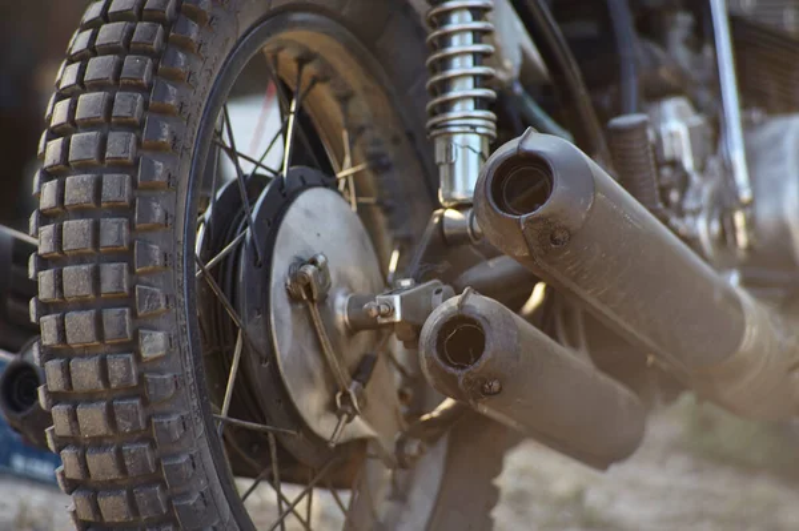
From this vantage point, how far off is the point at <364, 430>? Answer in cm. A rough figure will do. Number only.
126
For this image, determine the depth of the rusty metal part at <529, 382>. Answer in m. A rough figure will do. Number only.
1.11
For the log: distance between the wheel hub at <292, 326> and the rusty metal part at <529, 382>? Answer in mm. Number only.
184
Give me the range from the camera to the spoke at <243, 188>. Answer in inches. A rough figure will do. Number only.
47
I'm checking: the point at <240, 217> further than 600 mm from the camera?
Yes.
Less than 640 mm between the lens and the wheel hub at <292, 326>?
No.
